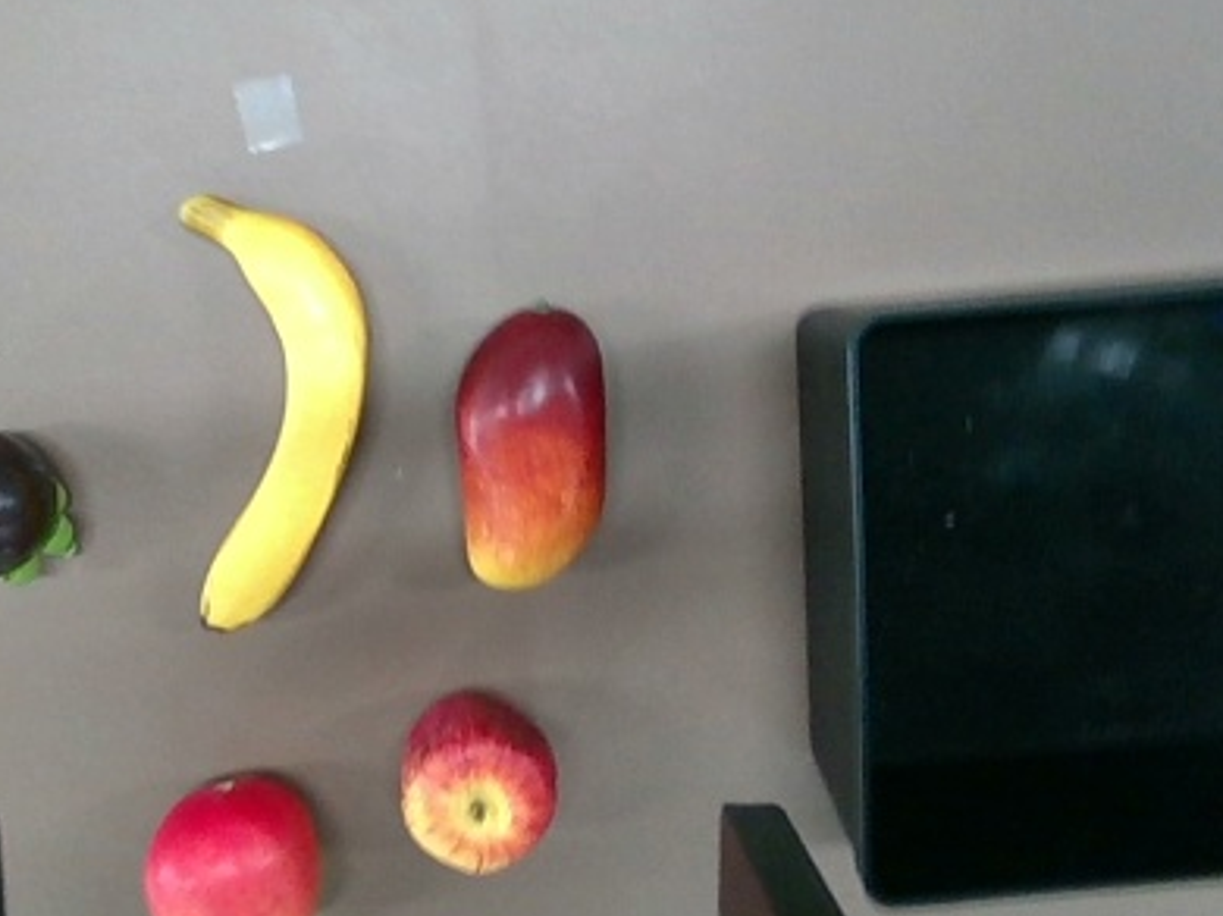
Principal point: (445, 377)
Please state where the banana is relative to the camera as three numbers (x, y, z) in cm, using axes x right, y down, z forward.

-5.8, -3.8, 50.7

position of the streaked red apple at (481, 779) wrt camera, x right, y down, z forward, units cm?

1.5, 16.9, 51.0

